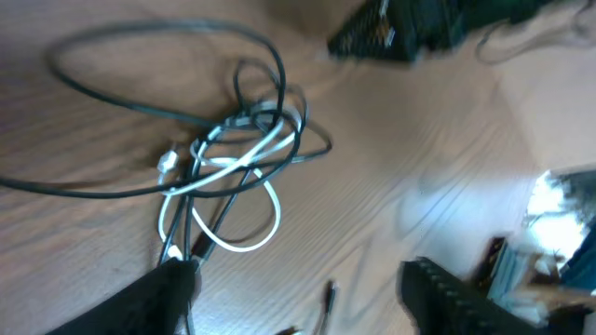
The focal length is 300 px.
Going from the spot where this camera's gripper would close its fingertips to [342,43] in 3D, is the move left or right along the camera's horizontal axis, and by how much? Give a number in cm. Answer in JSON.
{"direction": "right", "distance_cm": 3.7}

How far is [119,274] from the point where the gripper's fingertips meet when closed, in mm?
195

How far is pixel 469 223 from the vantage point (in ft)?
1.726

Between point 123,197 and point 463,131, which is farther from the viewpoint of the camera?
point 463,131

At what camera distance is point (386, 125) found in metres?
0.451

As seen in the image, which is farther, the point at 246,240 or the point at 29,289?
the point at 246,240

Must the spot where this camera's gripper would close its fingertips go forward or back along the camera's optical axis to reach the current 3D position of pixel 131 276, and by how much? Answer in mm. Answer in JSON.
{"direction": "forward", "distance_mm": 135}

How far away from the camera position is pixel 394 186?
431 millimetres

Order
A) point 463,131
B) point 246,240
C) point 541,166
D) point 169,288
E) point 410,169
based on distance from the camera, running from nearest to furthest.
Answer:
point 169,288 → point 246,240 → point 410,169 → point 463,131 → point 541,166

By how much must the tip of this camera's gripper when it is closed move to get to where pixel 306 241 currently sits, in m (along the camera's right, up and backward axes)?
(0.008, -0.046, -0.233)

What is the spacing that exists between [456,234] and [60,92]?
21.31 inches

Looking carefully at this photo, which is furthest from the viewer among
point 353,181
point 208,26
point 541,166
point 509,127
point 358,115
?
point 541,166

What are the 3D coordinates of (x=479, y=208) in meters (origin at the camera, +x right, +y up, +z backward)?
(0.330, -0.076, -0.554)

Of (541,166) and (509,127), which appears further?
(541,166)

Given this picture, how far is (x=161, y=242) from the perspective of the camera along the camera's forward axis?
0.247 metres

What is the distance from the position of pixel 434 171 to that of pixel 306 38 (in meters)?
0.293

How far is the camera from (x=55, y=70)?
230mm

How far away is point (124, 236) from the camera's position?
0.765 feet

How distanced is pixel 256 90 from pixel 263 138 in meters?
0.055

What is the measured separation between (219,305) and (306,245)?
0.353ft

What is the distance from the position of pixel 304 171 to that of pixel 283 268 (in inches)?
4.25

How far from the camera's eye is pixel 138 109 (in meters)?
0.257

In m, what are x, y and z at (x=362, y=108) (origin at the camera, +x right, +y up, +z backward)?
(0.088, 0.084, -0.426)

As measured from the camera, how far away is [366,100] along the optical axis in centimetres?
43.5

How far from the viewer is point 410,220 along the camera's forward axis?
0.436m

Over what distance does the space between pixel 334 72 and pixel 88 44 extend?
10.90 inches

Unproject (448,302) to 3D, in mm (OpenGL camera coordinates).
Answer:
(37, -34, -75)
